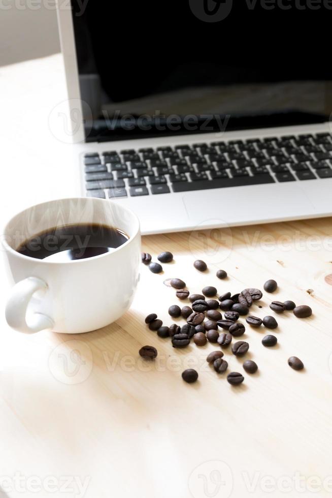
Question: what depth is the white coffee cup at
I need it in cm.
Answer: Around 52.3 cm.

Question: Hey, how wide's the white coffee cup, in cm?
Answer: 9.9 cm wide.

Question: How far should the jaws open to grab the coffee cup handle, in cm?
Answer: 3.0 cm

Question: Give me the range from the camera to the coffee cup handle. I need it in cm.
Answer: Maybe 51.2 cm.

